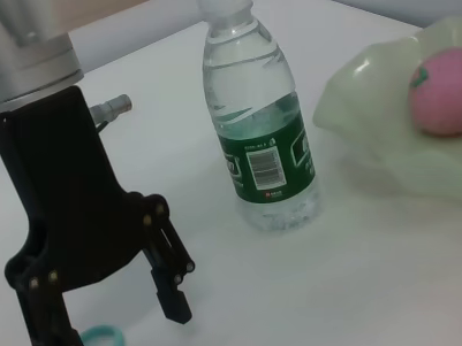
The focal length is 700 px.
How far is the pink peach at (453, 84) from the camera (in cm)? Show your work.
True span: about 6.5 cm
Opposite edges: (453, 48), (453, 136)
Apparent span = 136 - 48 = 88 px
Depth = focal length * true span / apparent span = 700 * 6.5 / 88 = 51.7 cm
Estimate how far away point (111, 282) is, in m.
0.513
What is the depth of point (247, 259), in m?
0.489
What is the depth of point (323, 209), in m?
0.510
